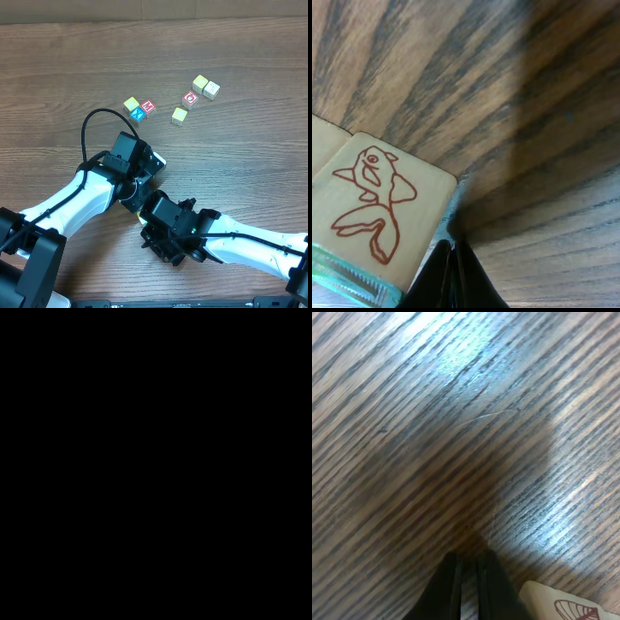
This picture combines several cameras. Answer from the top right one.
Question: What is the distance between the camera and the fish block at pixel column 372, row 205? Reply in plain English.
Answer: The z-distance from the camera to the fish block at pixel column 372, row 205 is 6.2 centimeters.

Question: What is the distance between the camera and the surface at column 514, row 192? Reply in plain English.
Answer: The z-distance from the camera to the surface at column 514, row 192 is 7.0 centimeters.

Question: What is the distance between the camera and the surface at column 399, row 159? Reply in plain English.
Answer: The z-distance from the camera to the surface at column 399, row 159 is 7.0 centimeters.

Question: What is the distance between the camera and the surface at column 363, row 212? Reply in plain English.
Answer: The z-distance from the camera to the surface at column 363, row 212 is 6.1 centimeters.

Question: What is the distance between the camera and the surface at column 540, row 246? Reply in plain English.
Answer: The z-distance from the camera to the surface at column 540, row 246 is 8.2 centimeters.

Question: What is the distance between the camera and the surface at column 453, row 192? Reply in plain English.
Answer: The z-distance from the camera to the surface at column 453, row 192 is 7.1 centimeters.

